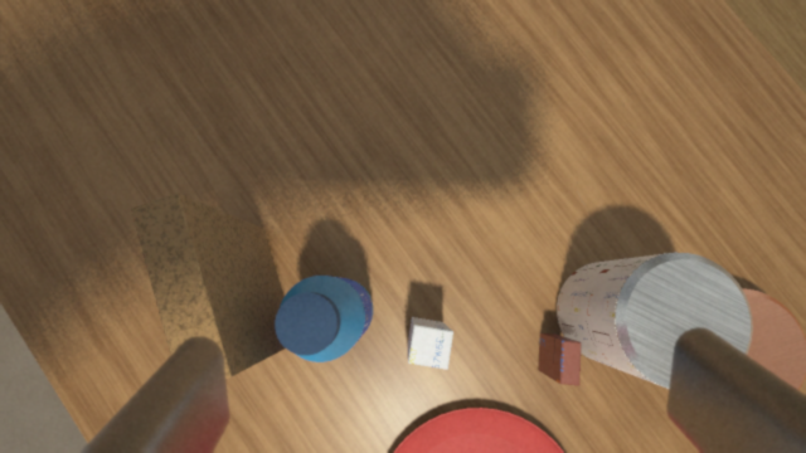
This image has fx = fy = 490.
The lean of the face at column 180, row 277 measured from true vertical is 90 deg.
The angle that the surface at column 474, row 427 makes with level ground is 21 deg.
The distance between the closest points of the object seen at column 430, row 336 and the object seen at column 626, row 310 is 8.5 cm.
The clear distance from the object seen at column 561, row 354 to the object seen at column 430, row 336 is 7.3 cm.
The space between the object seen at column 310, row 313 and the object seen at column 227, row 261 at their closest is 1.3 cm.
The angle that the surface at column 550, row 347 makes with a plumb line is 0 deg.
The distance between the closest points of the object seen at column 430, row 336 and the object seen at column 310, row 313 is 2.9 cm.
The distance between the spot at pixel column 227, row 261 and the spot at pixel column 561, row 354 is 21.4 cm.
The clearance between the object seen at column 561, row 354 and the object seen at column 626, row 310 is 0.3 cm.
